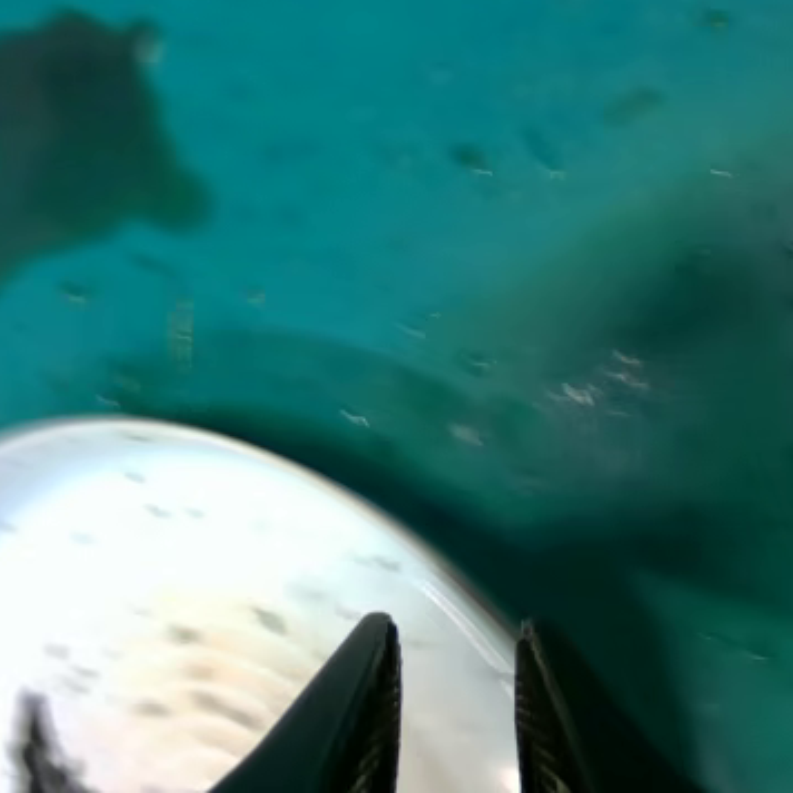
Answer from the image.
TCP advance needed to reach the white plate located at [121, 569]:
0.040 metres.
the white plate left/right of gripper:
Left.
